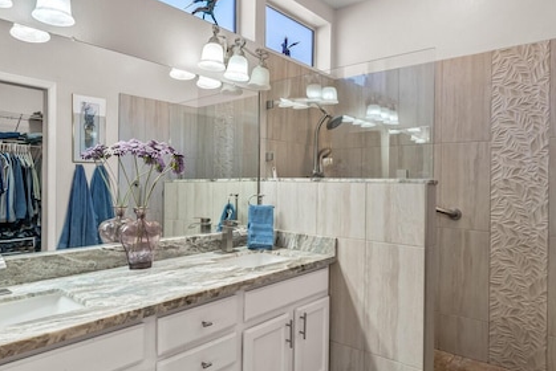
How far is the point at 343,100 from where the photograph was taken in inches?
107

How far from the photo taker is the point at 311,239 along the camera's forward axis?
7.90 feet

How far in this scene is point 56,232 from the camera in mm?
1618

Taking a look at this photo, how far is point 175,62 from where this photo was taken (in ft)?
7.23

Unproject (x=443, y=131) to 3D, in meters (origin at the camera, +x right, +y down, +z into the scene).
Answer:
(1.21, -0.40, 3.00)

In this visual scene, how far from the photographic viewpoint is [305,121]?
9.31 feet

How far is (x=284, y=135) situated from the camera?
282cm

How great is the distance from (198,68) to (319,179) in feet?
3.32

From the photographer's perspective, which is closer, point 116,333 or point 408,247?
point 116,333

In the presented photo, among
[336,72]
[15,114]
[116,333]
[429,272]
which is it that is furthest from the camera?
[336,72]

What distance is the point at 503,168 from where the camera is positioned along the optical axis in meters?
2.77

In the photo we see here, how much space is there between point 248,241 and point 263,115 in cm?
90

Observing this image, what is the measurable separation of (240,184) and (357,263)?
2.97 feet

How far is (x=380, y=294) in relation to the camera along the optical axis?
2.16 meters

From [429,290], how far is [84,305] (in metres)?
1.63

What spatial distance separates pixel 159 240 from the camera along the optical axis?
1.97 metres

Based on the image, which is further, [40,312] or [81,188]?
[81,188]

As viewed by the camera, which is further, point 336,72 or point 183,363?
point 336,72

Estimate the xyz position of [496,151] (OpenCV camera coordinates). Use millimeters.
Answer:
(1472, -228, 2791)

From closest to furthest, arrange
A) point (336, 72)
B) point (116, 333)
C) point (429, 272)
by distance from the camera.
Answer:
1. point (116, 333)
2. point (429, 272)
3. point (336, 72)

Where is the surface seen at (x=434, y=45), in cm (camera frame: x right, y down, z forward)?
(119, -108, 313)

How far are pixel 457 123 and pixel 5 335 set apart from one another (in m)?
2.94

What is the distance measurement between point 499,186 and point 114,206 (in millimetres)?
2480
